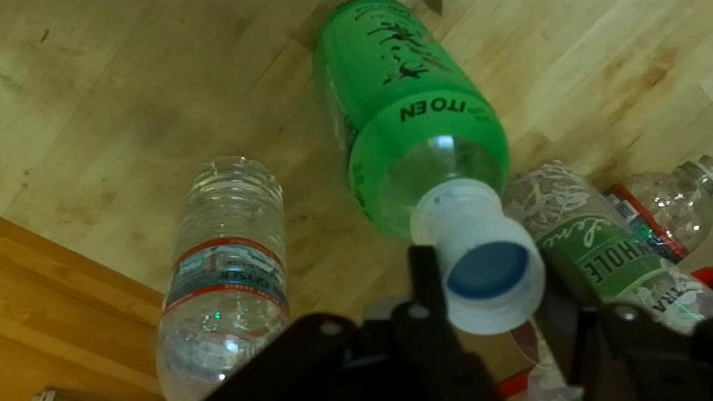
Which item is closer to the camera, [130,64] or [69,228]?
[130,64]

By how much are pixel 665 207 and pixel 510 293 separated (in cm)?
29.7

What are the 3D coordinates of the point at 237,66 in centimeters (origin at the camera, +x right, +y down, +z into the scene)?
(-6.9, -7.8, 35.5)

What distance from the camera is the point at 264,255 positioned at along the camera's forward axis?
300mm

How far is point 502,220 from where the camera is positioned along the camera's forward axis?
0.17m

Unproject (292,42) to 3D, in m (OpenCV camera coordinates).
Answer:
(-0.037, -0.091, 0.352)

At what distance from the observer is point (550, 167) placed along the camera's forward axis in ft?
1.34

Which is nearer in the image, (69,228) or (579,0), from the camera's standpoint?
(579,0)

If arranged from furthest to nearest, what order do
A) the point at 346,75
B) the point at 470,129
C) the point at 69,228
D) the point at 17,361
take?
1. the point at 17,361
2. the point at 69,228
3. the point at 346,75
4. the point at 470,129

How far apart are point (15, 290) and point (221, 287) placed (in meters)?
1.43

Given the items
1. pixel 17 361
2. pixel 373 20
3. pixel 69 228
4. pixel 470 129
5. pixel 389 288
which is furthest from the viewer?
pixel 17 361

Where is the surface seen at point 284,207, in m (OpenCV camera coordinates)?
(-0.049, 0.005, 0.410)

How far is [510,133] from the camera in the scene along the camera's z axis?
40.7cm

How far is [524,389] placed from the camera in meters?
0.54

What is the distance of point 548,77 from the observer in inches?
15.33

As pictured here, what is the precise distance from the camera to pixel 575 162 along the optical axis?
428 mm

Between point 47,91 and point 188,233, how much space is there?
119 mm

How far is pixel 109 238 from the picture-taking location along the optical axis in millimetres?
402

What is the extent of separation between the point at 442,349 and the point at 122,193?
326mm

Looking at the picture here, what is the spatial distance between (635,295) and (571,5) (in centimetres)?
18.1

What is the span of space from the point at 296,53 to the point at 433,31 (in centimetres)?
8.3

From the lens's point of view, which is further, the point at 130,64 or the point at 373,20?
the point at 130,64

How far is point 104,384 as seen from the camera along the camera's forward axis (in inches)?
65.89
